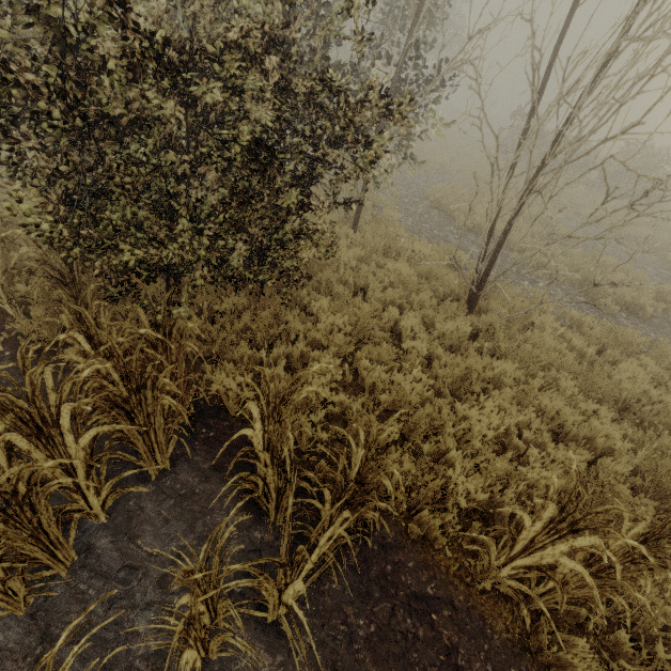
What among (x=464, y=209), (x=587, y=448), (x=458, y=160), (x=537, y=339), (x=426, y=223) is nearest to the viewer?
(x=587, y=448)

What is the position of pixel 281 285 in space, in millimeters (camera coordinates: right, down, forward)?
(-1045, -968, 6640)

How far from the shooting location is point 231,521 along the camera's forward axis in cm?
339

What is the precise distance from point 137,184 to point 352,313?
3246 millimetres

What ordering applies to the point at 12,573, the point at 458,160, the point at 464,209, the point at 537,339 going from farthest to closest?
the point at 458,160 > the point at 464,209 > the point at 537,339 > the point at 12,573

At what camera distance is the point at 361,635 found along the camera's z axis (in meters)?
2.90

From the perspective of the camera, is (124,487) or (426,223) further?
(426,223)

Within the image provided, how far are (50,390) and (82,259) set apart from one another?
6.99ft

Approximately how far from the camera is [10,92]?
2.49 meters

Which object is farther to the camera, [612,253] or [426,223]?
[612,253]

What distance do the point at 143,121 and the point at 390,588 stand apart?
4.80 meters

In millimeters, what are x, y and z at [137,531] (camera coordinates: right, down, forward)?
(-1842, 1822, 3187)

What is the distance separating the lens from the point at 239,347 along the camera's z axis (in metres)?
4.92

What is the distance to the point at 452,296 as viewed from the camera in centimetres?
717

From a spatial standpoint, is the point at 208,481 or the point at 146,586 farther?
the point at 208,481

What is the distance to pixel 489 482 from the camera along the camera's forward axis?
3909mm

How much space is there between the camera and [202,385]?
4553mm

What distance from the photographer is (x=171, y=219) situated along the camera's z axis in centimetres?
425

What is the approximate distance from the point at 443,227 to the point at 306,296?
746cm

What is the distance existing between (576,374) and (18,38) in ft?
26.3

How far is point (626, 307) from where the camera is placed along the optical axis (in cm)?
935

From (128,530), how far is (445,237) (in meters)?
10.6

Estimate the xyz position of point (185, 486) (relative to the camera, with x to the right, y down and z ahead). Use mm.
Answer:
(-1562, 1572, 3567)
